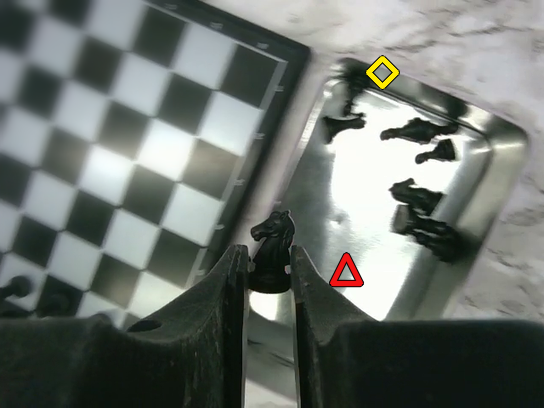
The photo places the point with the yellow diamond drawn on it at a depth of 0.218 meters.
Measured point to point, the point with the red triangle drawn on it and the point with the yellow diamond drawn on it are 0.127 meters apart.
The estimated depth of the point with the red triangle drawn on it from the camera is 0.246 meters.
